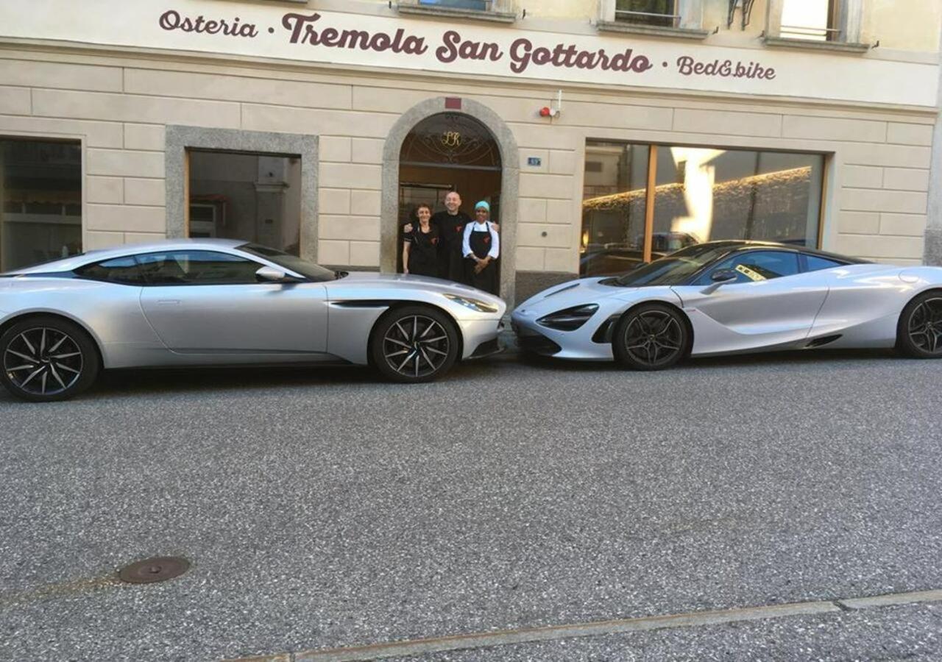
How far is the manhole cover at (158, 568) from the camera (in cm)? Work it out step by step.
Opposite edges: (116, 575), (191, 564)
Real size ≈ 30.5 cm
Apparent size = √((191 − 116)² + (575 − 564)²) = 76 px
Focal length ≈ 710 px
Distance from the camera = focal length × real size ÷ apparent size = 710 × 30.5 ÷ 76 = 284.9 cm
